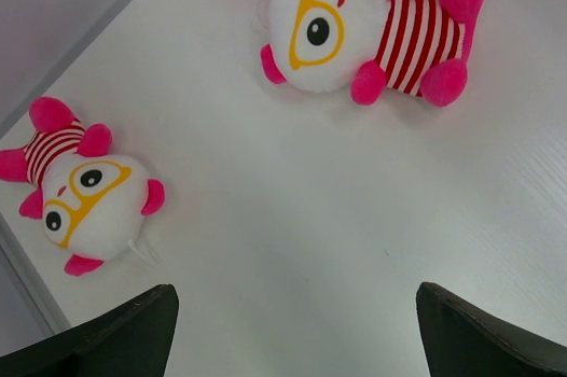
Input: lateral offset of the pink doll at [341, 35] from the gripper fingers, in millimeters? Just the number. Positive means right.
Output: 38
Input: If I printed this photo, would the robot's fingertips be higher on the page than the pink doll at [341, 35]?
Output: no
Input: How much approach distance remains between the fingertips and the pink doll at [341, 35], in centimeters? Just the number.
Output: 28.9
